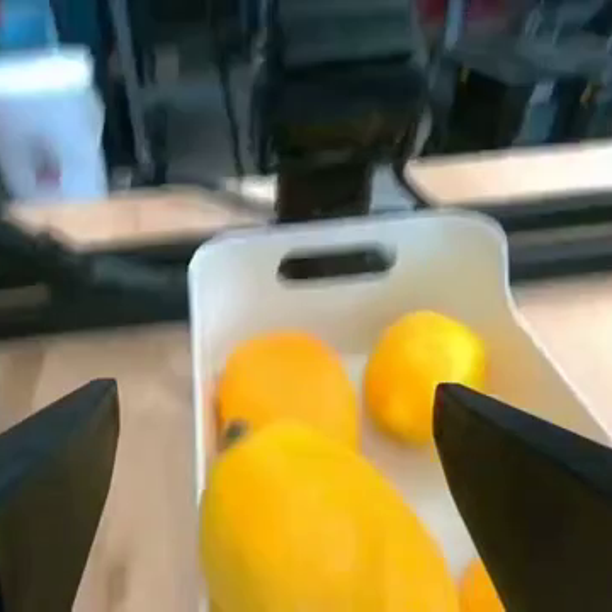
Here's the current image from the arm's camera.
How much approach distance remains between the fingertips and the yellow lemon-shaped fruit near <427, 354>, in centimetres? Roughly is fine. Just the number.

11

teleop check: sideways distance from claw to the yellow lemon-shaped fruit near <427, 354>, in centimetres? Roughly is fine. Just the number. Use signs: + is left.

-7

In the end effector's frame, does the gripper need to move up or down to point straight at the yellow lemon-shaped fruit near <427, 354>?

down

